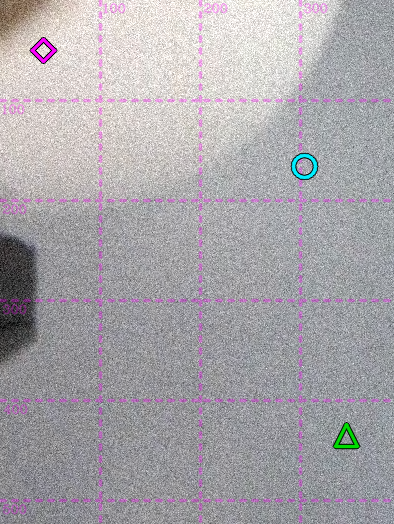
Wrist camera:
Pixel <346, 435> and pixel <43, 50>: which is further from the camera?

That would be pixel <346, 435>.

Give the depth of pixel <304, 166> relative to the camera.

1.46 metres from the camera.

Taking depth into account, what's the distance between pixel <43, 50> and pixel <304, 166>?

About 1.39 metres.

